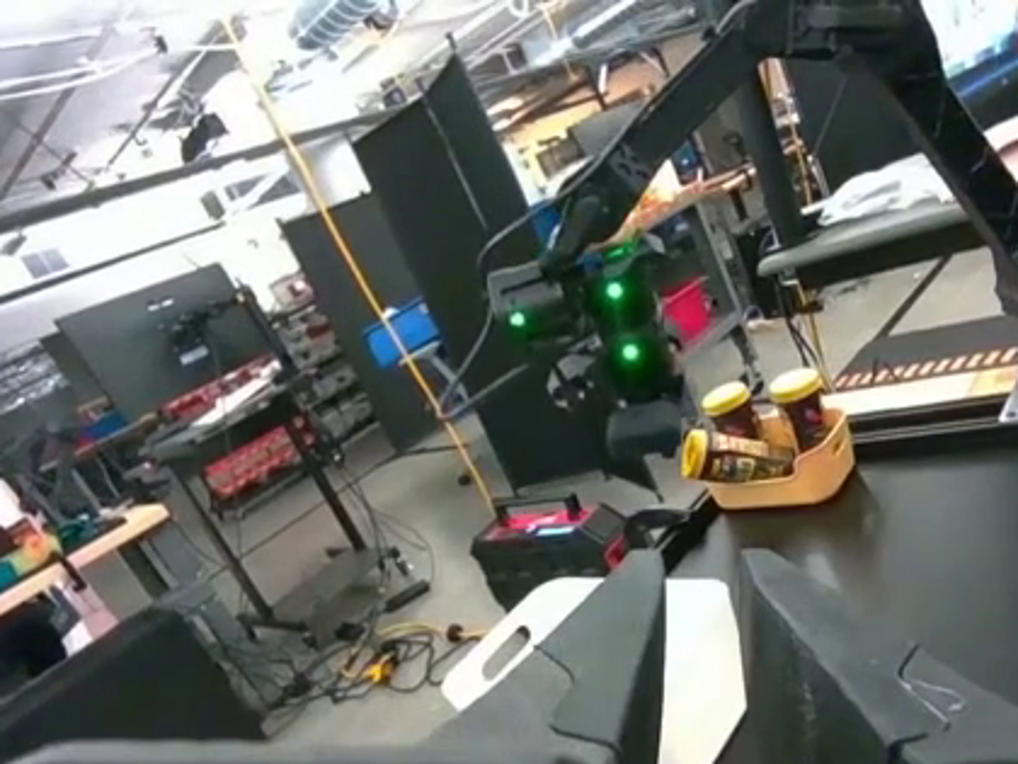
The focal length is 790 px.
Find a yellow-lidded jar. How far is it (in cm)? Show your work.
Position in the image: (798, 386)
Endpoints: (790, 373), (823, 440)
Span in the image = √((823 - 790)² + (440 - 373)²) = 75 px
Real span ≈ 7.6 cm
Depth = focal length × real span / span in the image = 790 × 7.6 / 75 = 80.1 cm
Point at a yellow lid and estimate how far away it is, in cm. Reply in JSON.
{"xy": [733, 391], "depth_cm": 78.1}
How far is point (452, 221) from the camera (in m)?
3.110
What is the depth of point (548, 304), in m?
0.650
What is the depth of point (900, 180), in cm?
115.5
